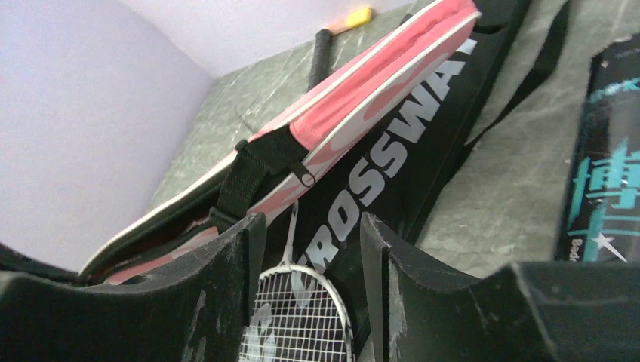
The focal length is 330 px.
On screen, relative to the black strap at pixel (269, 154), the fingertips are lower.
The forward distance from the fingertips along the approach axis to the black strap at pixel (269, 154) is 7.6cm.
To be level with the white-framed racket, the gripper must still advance 1.5cm.
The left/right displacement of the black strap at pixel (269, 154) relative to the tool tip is 3.3cm left.
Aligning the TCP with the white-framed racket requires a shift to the left.
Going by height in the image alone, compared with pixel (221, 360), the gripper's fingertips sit higher.
